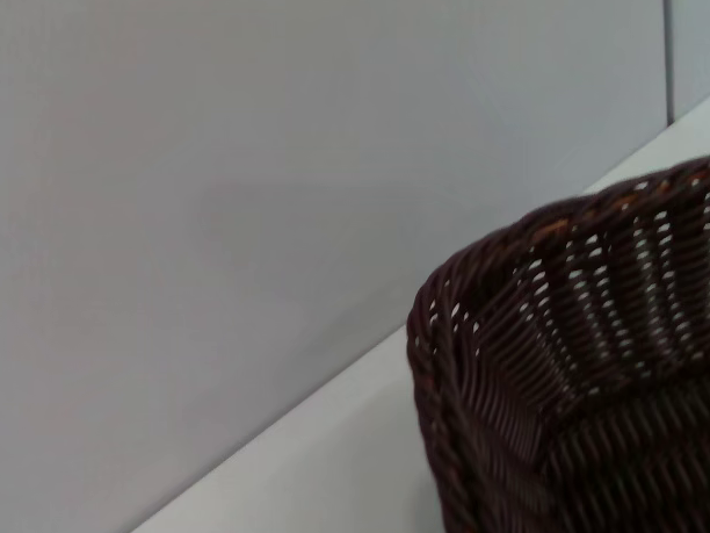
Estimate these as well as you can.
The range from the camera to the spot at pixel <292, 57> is 24.9 centimetres.
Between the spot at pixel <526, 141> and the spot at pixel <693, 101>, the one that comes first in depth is the spot at pixel <526, 141>.
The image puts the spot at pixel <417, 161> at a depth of 30.5 centimetres.
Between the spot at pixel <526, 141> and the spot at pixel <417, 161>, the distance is 6.2 centimetres.
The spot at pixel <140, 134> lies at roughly 23.6 centimetres from the camera.
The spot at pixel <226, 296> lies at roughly 29.5 centimetres from the camera.
